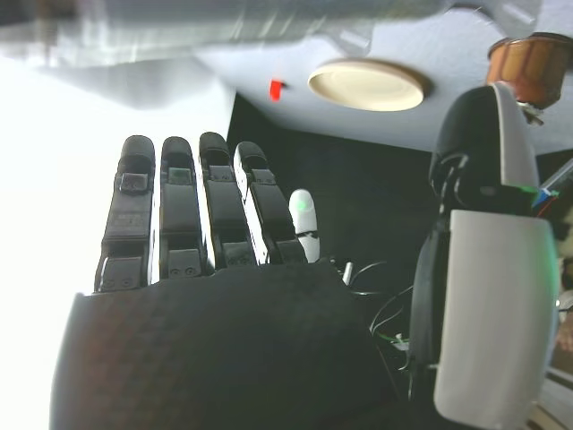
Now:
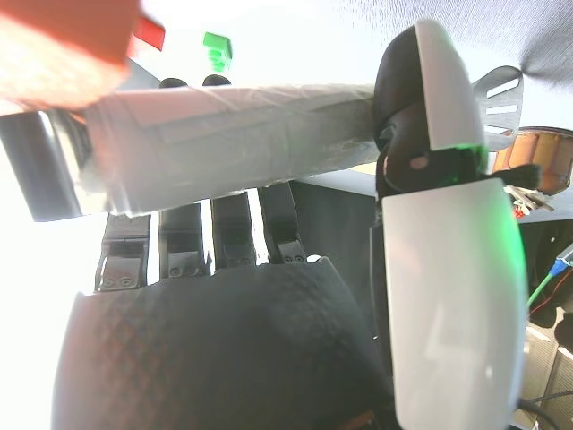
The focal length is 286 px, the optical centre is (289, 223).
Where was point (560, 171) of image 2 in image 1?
[552, 83]
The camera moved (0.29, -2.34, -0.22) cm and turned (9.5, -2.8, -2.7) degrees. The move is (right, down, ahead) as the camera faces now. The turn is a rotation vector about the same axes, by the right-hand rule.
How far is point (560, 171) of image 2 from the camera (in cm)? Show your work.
In image 1: (552, 83)
Lens distortion: too large to triangulate
Depth by eye ≈ 21.5 cm
